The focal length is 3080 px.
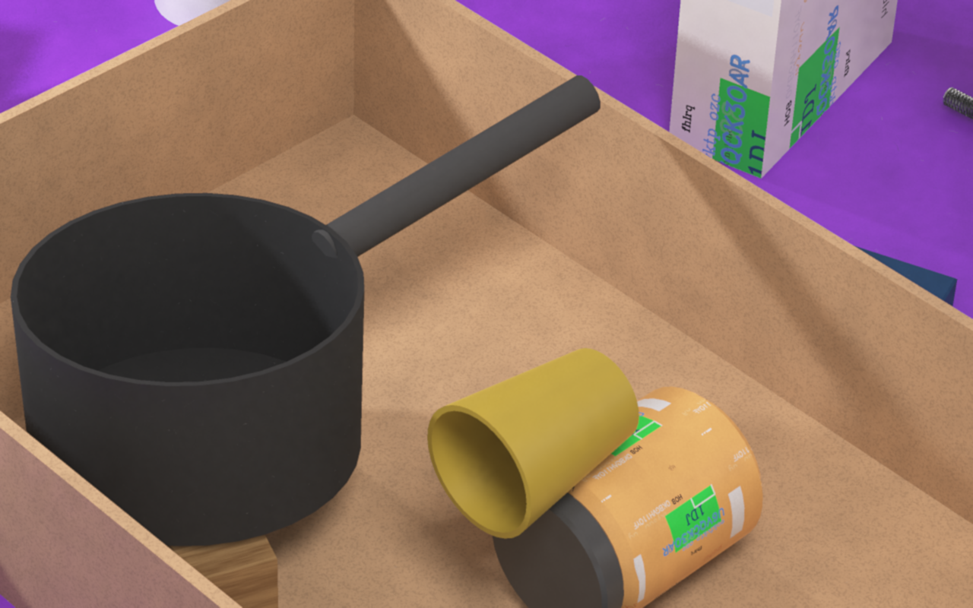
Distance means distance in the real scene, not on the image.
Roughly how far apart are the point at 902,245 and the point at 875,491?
210 millimetres

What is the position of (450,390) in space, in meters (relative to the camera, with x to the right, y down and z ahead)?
(-0.019, 0.046, 1.638)

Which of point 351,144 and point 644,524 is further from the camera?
point 351,144

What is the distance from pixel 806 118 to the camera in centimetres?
181.9

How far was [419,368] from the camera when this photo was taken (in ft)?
5.414

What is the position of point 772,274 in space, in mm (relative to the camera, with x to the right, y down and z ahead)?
(149, -15, 1601)

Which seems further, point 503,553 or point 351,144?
point 351,144

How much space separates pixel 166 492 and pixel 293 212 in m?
0.171

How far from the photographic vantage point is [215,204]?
1.556 metres

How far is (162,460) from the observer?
4.726ft

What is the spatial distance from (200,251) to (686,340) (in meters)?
0.279

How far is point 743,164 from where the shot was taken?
70.60 inches

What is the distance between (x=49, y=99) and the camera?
5.344 feet

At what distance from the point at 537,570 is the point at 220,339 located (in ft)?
0.743

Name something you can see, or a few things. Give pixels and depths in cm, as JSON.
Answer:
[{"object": "cup", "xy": [540, 435], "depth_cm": 141.0}]

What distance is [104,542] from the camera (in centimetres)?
140.4

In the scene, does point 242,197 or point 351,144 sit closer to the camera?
point 242,197

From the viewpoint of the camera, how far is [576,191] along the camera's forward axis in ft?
5.559
